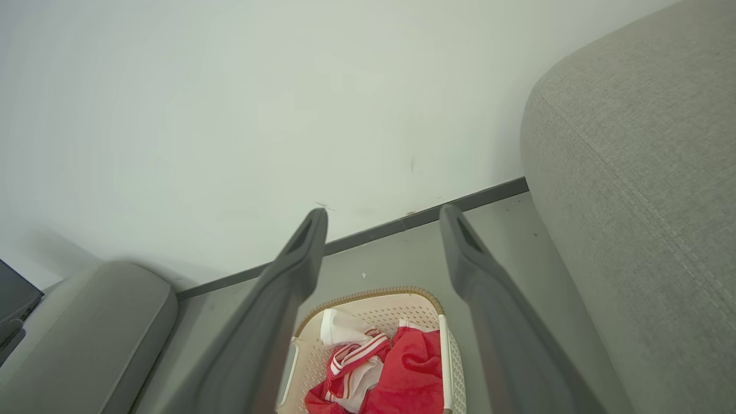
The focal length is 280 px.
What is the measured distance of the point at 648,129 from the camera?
21.4 cm

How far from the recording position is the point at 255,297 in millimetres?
70

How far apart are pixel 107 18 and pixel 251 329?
0.681 metres

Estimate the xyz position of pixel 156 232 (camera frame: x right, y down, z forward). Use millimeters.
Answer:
(-664, 87, 866)

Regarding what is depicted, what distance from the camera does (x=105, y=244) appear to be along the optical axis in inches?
37.08

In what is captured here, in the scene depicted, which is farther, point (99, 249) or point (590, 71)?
point (99, 249)

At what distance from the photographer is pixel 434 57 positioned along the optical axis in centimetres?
47.5

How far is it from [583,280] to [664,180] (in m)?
0.144

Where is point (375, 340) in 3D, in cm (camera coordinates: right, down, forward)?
(1.2, 24.9, 51.7)

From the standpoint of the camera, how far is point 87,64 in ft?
1.700

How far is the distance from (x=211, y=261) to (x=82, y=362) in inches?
15.99

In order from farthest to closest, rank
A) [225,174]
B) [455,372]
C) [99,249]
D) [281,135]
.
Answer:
1. [99,249]
2. [225,174]
3. [281,135]
4. [455,372]

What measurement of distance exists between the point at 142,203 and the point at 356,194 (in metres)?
0.615

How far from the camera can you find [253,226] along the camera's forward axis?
32.07 inches

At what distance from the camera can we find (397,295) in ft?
1.568

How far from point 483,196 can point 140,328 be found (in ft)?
3.648

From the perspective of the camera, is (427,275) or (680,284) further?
(427,275)

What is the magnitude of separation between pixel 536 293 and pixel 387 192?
0.369 m

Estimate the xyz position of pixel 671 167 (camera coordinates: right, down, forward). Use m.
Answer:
(0.210, -0.025, 0.189)

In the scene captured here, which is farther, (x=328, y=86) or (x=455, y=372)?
(x=328, y=86)

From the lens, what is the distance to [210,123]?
1.959 feet

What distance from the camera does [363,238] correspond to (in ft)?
2.655

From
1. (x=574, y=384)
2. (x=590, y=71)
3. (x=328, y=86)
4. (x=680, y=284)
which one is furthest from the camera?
(x=328, y=86)
